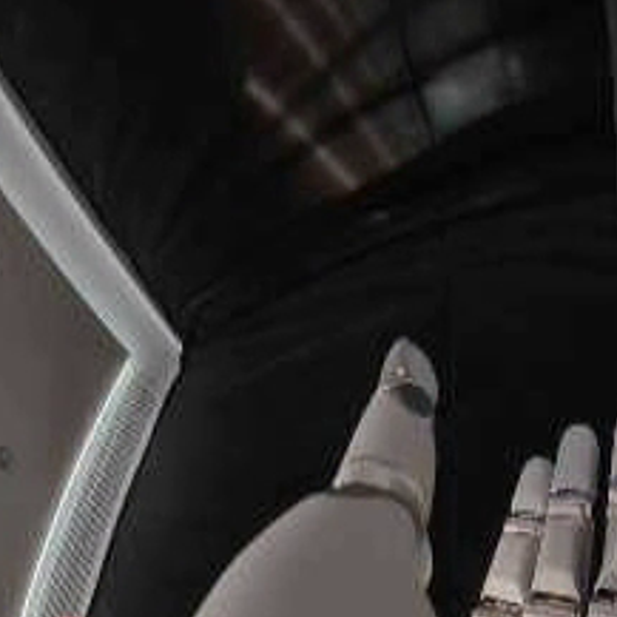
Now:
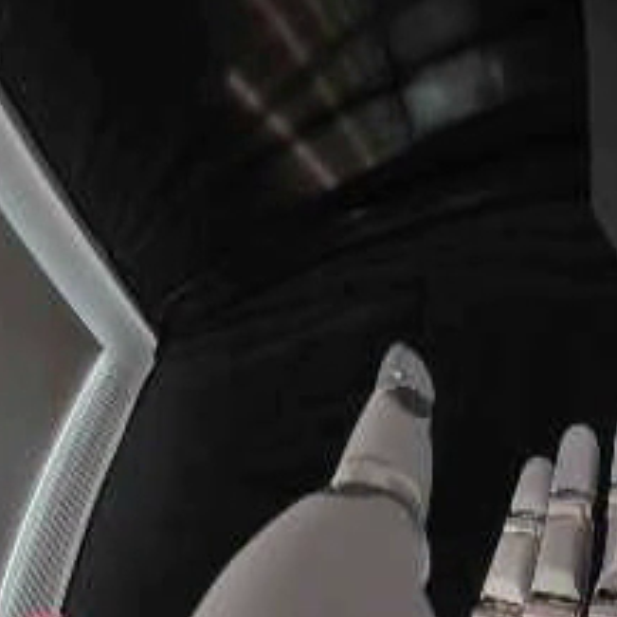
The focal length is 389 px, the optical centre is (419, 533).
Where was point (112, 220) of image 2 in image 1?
[134, 227]
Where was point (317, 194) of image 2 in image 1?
[339, 197]
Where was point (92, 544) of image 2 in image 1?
[119, 548]
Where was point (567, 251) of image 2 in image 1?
[593, 250]
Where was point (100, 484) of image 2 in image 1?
[127, 488]
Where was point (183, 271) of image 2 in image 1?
[206, 276]
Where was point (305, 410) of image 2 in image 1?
[331, 416]
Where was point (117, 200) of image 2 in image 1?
[139, 208]
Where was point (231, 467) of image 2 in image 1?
[257, 473]
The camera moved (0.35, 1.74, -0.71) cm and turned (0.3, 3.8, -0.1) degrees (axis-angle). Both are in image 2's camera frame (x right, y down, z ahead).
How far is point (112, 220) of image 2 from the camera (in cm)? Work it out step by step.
Match in image 1: (134, 227)
Lens distortion: too large to triangulate
Depth: about 119.7 cm
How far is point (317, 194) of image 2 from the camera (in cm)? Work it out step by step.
Match in image 1: (339, 197)
Lens distortion: too large to triangulate
Depth: about 112.5 cm
